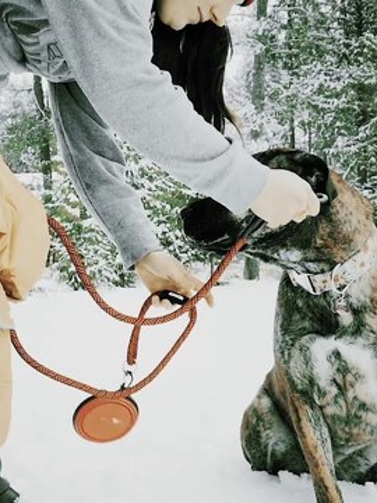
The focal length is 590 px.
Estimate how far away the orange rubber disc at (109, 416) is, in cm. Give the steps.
Edge pixels: (72, 418), (138, 418)
Actual size: about 9.7 cm
Apparent size = 138 - 72 = 66 px
Depth = focal length * actual size / apparent size = 590 * 9.7 / 66 = 86.7 cm
